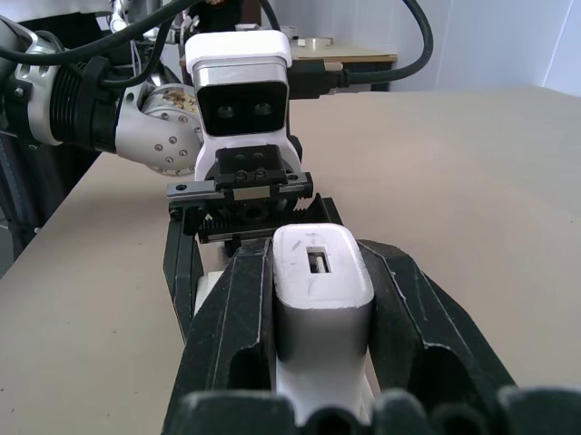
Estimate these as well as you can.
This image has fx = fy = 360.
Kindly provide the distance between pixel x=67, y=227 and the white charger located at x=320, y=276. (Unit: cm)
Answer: 26.2
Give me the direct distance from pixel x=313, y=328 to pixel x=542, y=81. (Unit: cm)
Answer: 94.9
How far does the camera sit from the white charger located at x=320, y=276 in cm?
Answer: 8.1
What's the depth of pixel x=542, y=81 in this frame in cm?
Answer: 77.5
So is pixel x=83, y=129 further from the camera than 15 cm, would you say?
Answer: Yep
